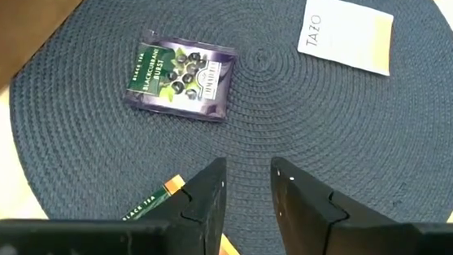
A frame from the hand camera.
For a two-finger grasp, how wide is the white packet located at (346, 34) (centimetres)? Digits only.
8.1
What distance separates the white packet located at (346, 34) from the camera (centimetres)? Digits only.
23.6
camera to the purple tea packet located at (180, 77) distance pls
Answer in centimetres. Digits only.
20.9
